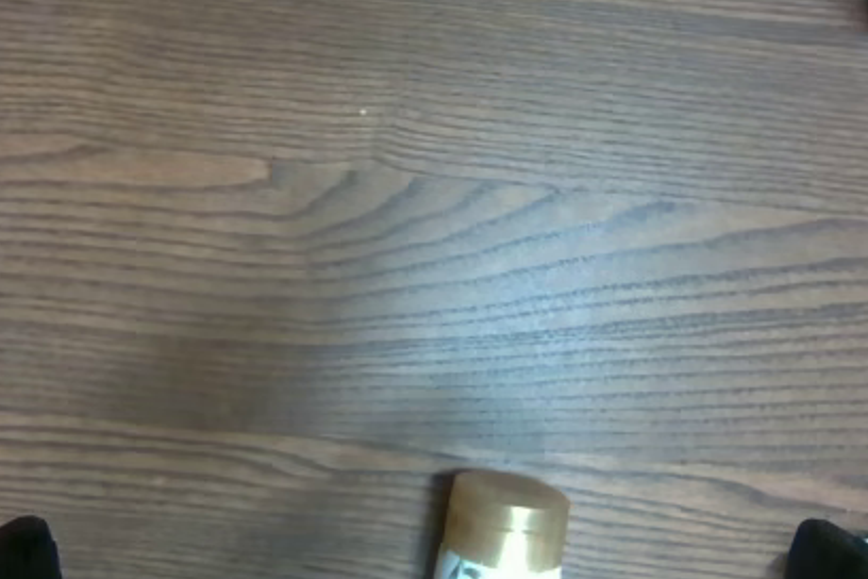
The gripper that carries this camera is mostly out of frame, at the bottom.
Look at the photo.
### Check whether the gold cap located at (x=505, y=511) lies right of the TCP.
yes

### How far forward until the jaws are level with the gold cap located at (x=505, y=511)? No need to be exact.
130mm

